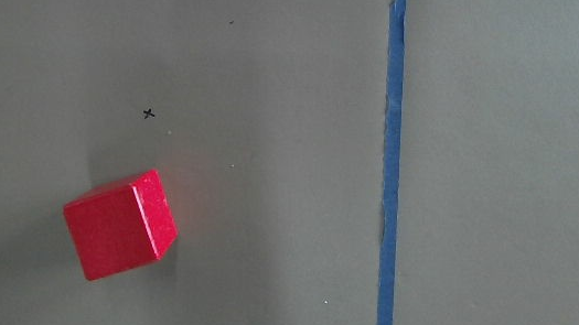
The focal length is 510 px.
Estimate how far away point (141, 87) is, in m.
0.356
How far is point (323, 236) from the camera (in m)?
0.348
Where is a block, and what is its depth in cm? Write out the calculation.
Location: (121, 221)
Endpoints: (74, 241), (169, 209)
Apparent size = sqrt((169 - 74)^2 + (241 - 209)^2) = 100 px
Actual size: about 6.4 cm
Depth = focal length * actual size / apparent size = 510 * 6.4 / 100 = 32.6 cm
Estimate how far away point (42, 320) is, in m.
0.372
